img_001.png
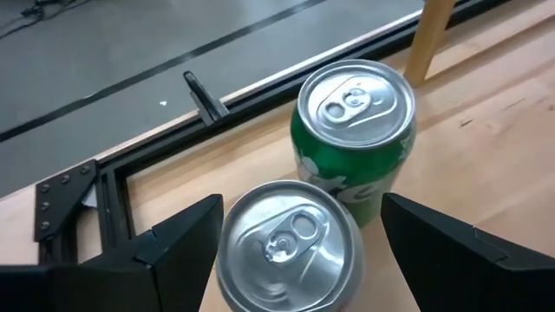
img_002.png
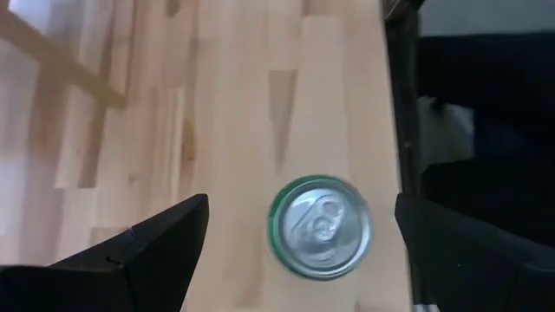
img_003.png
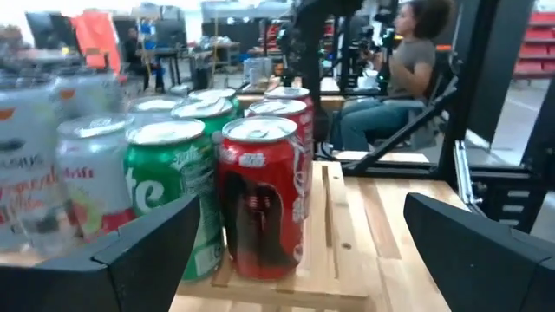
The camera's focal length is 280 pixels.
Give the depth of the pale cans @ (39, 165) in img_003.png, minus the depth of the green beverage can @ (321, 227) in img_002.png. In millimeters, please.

60 mm

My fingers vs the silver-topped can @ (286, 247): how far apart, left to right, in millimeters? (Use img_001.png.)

7 mm to the left

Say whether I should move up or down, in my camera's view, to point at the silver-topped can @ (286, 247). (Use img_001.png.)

down

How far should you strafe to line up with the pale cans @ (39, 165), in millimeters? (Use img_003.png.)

202 mm to the left

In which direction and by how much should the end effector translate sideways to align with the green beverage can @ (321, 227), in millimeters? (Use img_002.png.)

14 mm to the right

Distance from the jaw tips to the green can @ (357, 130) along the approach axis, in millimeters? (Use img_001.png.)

24 mm

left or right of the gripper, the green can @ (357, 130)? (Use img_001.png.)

right

